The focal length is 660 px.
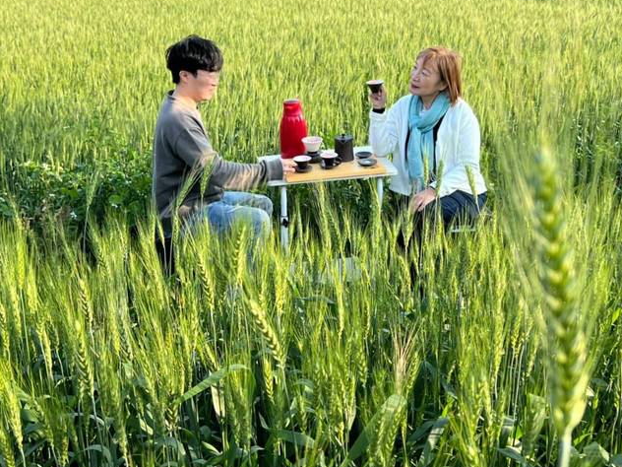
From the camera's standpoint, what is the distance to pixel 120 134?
4.09m

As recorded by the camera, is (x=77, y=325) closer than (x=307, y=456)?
No

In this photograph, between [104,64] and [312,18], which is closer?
[104,64]

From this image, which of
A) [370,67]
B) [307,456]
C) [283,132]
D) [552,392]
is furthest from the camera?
[370,67]

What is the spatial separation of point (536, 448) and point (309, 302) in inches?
24.9

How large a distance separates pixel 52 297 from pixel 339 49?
18.3 feet

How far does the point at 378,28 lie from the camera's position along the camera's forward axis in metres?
8.27

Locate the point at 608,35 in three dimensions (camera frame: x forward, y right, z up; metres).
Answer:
(6.94, 3.08, 2.05)

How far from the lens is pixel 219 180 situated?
2904 millimetres

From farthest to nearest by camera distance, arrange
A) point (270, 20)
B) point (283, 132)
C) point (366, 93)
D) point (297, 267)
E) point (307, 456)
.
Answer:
1. point (270, 20)
2. point (366, 93)
3. point (283, 132)
4. point (297, 267)
5. point (307, 456)

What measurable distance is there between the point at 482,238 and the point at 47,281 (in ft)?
3.91

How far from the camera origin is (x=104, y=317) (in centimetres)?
163

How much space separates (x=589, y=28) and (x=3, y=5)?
448 inches

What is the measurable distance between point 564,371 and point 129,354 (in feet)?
3.94

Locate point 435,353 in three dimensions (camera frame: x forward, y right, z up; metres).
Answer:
(1.67, 0.31, -0.30)

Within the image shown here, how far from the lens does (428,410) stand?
1.72m

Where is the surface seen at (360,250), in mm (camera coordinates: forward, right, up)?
(1977, 147, -51)

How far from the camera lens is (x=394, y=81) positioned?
5.08 meters

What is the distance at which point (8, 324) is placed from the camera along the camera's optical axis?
1.71m

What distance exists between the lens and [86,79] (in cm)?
582

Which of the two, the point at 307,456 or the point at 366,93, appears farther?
the point at 366,93

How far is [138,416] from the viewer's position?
61.2 inches

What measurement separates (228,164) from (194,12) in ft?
29.5
